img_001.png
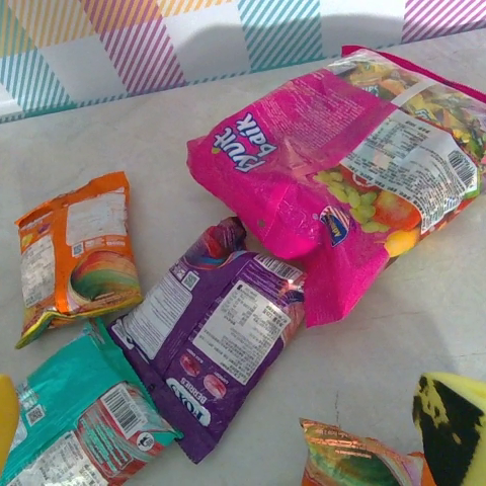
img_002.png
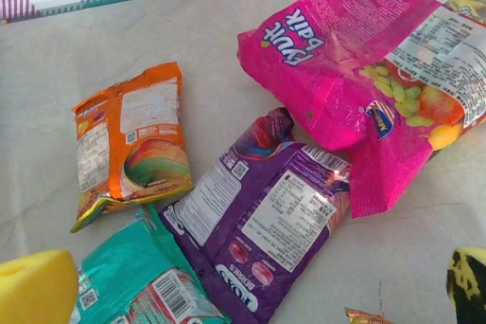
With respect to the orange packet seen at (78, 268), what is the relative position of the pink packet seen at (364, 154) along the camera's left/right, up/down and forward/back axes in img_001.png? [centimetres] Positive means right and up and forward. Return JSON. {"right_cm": 23.9, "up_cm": 9.3, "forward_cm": -3.9}
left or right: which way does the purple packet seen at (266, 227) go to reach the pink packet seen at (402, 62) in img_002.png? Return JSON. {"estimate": "right"}
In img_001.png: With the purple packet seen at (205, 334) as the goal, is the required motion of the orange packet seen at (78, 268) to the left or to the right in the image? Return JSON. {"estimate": "right"}
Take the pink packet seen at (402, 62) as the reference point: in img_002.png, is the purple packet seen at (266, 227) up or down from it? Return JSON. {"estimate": "down"}
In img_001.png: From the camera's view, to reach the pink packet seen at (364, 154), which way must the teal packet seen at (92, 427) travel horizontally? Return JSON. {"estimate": "right"}
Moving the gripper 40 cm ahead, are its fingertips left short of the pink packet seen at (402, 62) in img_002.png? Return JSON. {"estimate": false}
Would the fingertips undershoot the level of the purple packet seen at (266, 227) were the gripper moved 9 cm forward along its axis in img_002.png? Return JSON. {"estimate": true}
